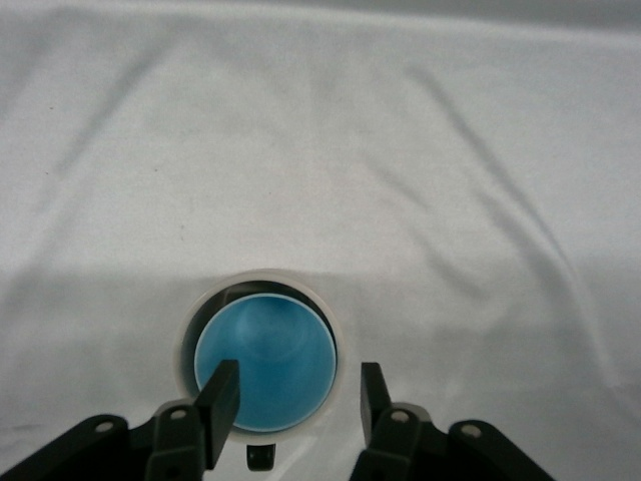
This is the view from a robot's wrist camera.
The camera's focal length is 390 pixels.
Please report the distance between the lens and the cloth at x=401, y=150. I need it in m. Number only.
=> 0.300
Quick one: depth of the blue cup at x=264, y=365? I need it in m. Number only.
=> 0.241
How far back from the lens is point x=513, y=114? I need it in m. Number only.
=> 0.307
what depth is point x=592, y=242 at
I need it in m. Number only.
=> 0.313
